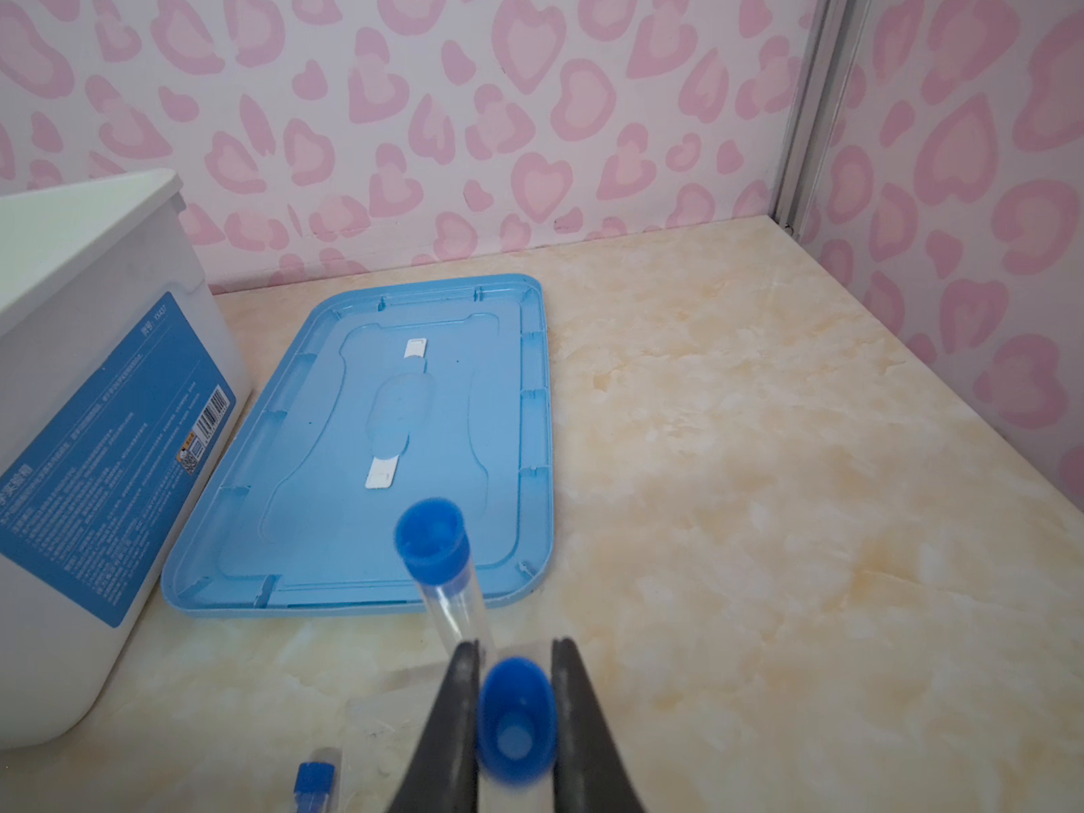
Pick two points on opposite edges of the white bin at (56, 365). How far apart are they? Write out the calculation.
Real span ≈ 34.1 cm
Edges: (57, 188), (57, 734)
Span in the image = 734 − 188 = 546 px
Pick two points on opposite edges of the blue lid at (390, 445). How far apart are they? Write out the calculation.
Real span ≈ 24.9 cm
Edges: (223, 454), (551, 438)
Span in the image = √((551 − 223)² + (454 − 438)²) = 328 px
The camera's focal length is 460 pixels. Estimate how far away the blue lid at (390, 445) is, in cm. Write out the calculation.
Depth = focal length × real span / span in the image = 460 × 24.9 / 328 = 34.9 cm
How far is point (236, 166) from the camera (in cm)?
52.3
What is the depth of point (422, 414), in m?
0.36
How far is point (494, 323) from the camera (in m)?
0.44
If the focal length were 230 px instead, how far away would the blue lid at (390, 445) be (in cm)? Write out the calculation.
Depth = focal length × real span / span in the image = 230 × 24.9 / 328 = 17.5 cm
